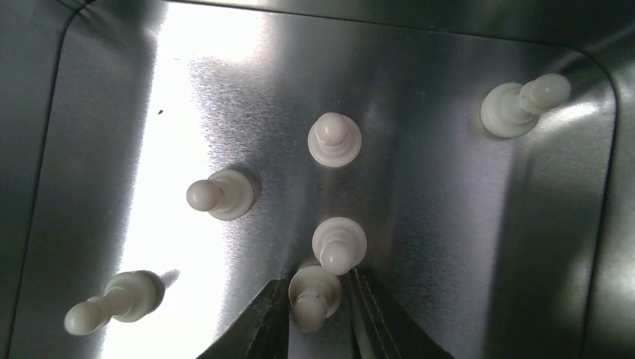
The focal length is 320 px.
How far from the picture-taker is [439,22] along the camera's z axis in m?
0.099

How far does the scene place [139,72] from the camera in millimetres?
107

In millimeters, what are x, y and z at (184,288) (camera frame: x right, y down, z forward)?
(-44, 34, 104)

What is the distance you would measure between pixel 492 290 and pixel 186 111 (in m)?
0.112

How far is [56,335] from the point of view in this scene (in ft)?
0.353

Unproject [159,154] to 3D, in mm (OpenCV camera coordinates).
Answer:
(-53, -9, 106)

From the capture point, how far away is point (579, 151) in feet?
0.313

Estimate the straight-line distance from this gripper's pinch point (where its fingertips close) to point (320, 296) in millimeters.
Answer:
9

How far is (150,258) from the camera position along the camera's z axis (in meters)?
0.105

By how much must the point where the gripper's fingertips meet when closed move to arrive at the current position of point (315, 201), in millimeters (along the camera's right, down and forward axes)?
(-3, -28, 5)

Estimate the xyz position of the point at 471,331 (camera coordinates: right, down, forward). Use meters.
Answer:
(0.046, 0.046, 0.097)

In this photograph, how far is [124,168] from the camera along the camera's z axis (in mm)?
107

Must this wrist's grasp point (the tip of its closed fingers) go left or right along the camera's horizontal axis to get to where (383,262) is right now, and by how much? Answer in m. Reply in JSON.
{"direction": "right", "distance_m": 0.018}

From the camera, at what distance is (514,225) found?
0.316ft

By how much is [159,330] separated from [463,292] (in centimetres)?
9.7

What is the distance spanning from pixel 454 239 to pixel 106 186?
11.4 centimetres

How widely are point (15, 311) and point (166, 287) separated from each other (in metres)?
0.055

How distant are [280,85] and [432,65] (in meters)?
0.048

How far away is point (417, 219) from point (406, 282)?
20 millimetres

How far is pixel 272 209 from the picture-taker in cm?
10.2

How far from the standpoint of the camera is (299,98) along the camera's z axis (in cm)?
10.2

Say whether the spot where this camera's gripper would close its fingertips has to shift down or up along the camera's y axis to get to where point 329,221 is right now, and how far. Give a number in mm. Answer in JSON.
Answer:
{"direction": "up", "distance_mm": 22}
